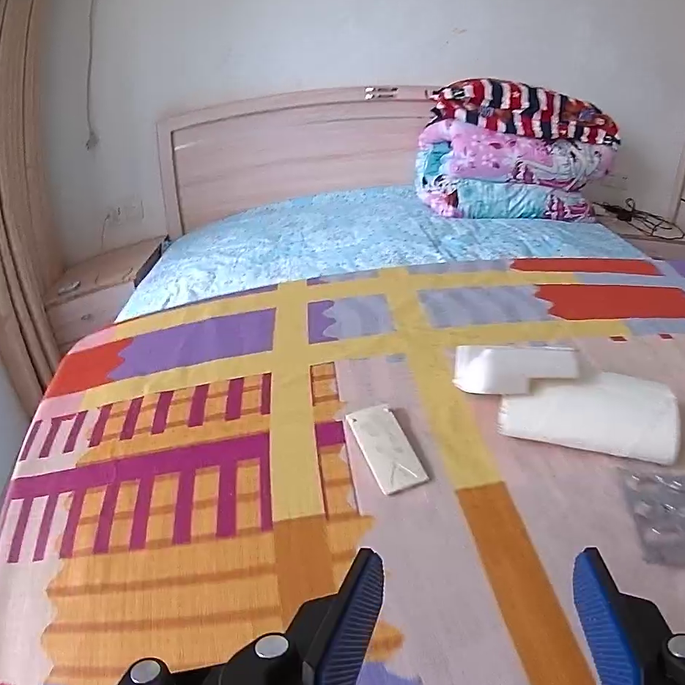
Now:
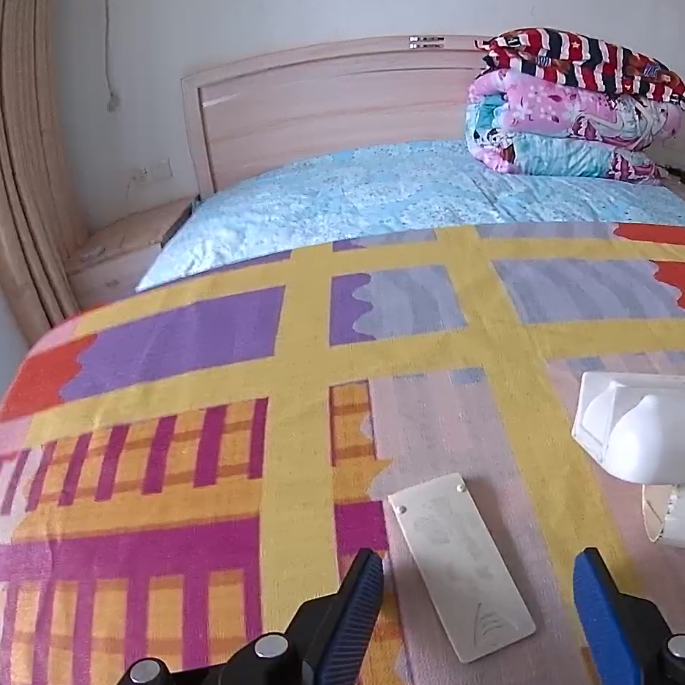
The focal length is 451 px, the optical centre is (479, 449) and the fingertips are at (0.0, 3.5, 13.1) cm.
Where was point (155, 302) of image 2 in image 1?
[178, 317]
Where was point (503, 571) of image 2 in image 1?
[410, 450]
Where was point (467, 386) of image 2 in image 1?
[393, 363]
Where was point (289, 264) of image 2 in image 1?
[276, 293]
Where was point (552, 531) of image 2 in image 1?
[439, 432]
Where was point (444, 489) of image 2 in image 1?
[377, 411]
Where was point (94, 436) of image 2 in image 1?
[145, 398]
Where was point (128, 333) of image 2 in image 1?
[160, 337]
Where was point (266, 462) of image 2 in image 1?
[272, 405]
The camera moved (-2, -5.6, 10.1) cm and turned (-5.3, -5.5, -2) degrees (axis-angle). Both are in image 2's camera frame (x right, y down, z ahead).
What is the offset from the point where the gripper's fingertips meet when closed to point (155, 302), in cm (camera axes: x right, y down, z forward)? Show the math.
Match in image 1: (178, 317)
Lens distortion: large, but it mostly cancels out here
Corrected for the turn = (178, 317) rotated by (5.3, 5.5, 2) degrees = (234, 270)
Disparity in x = 234 - 155 = 79 px
Pixels from centre = 234 - 479 = -245 px
Depth = (focal length * move right - pixels from centre * move ahead) / disparity = (451 * (-2) - (-245) * 10.1) / 79 = (-902 - (-2474.5)) / 79 = 1572.5 / 79 = 19.9 cm
Right of the camera ≈ -18.6 cm
Down from the camera ≈ -8.4 cm
From the fingertips = (right, down, depth) - fingertips = (-18.6, -8.4, 19.9) - (0.0, 3.5, 13.1) = (-18.6, -11.9, 6.8) cm
Between the fingers? no
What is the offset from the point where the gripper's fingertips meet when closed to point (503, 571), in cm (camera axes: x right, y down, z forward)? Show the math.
Match in image 1: (410, 450)
Lens distortion: small
Corrected for the turn = (410, 450) rotated by (5.3, 5.5, 2) degrees = (454, 407)
Disparity in y = 407 - 571 = -164 px
Pixels from centre = 407 - 449 = -42 px
Depth = (focal length * move down - pixels from centre * move ahead) / disparity = (451 * (-5.6) - (-42) * 10.1) / (-164) = (-2525.6 - (-424.2)) / (-164) = -2101.4 / (-164) = 12.8 cm
Right of the camera = (x - centre x) * depth / focal length = (503 - 479) * 12.8 / 451 = 0.7 cm
Down from the camera = (y - centre y) * depth / focal length = (571 - 449) * 12.8 / 451 = 3.5 cm
From the fingertips = (right, down, depth) - fingertips = (0.7, 3.5, 12.8) - (0.0, 3.5, 13.1) = (0.7, 0.0, -0.3) cm
Between the fingers? yes
